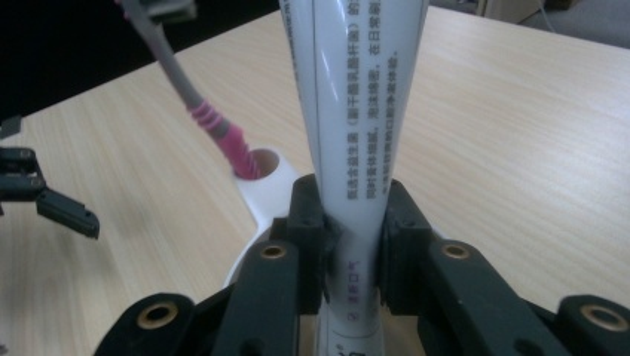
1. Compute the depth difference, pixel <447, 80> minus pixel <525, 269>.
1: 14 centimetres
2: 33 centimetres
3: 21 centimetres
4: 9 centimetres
1
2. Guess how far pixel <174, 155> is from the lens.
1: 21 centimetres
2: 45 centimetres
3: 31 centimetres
3
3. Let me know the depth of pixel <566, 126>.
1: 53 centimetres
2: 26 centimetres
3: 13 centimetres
2
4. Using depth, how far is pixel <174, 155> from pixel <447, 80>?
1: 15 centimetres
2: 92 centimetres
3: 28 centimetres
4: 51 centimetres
3
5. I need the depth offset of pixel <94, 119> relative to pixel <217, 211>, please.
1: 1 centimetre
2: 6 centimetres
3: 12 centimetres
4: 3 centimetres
3
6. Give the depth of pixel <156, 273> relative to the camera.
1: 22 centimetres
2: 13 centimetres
1
